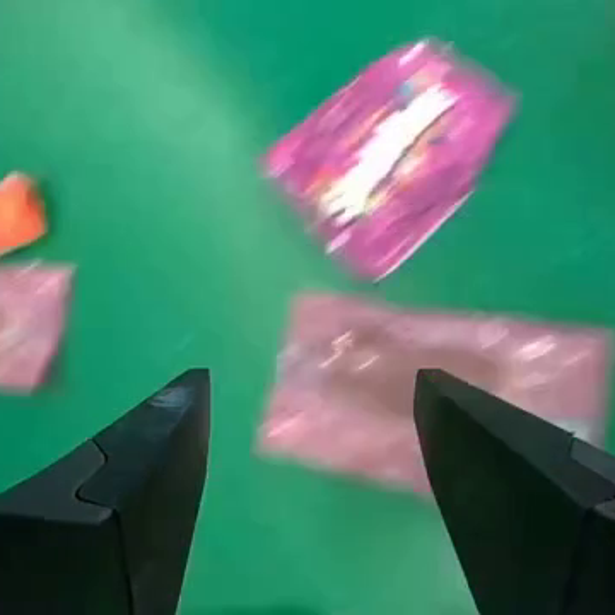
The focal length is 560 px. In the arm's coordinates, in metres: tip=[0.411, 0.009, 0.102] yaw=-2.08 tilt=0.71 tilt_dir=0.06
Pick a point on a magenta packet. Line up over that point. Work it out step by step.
Magenta packet: at (388, 154)
Going straight down, the gripper lands at: (424, 414)
Gap right in the image ≈ -0.005 m
Gap up in the image ≈ 0.095 m
Image right, in the arm's axes = (cos(yaw), sin(yaw)) = (cos(-2.08), sin(-2.08)) = (-0.487, -0.873)
Image up, in the arm's axes = (-sin(yaw), cos(yaw)) = (0.873, -0.487)
Move = gap right * image right + gap up * image up = -0.005 * (-0.487, -0.873) + 0.095 * (0.873, -0.487) = (0.085, -0.042) m
Target = tip + move = (0.411, 0.009) + (0.085, -0.042) = (0.496, -0.033) m
Distance to move = sqrt(0.085^2 + (-0.042)^2) = 0.095 m
Lined up before the move (within 0.02 m)? 0.095 >= 0.02, so no
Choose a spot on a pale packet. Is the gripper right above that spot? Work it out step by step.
Pale packet: at (366, 380)
Going straight down, the gripper lands at: (424, 414)
Gap right in the image ≈ -0.019 m
Gap up in the image ≈ 0.013 m
Image right, in the arm's axes = (cos(yaw), sin(yaw)) = (cos(-2.08), sin(-2.08)) = (-0.487, -0.873)
Image up, in the arm's axes = (-sin(yaw), cos(yaw)) = (0.873, -0.487)
Move = gap right * image right + gap up * image up = -0.019 * (-0.487, -0.873) + 0.013 * (0.873, -0.487) = (0.021, 0.010) m
Target = tip + move = (0.411, 0.009) + (0.021, 0.010) = (0.432, 0.019) m
Distance to move = sqrt(0.021^2 + 0.010^2) = 0.023 m
Lined up (within 0.02 m)? 0.023 >= 0.02, so no
